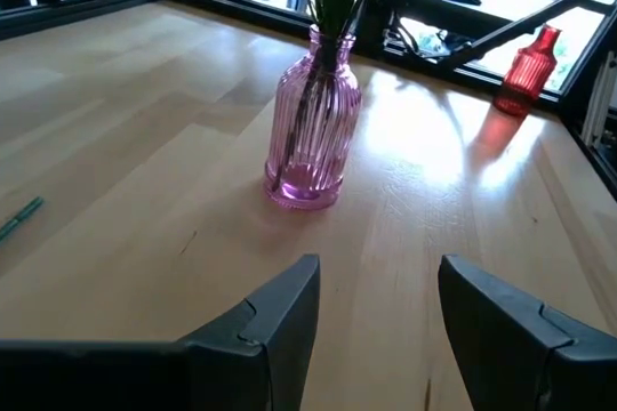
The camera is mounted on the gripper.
To reach the pink ribbed vase, the hand has to go left.
The camera sees the pink ribbed vase at a depth of 10.5in.
To aim directly at the pink ribbed vase, the end effector must shift, in its own camera frame, up.
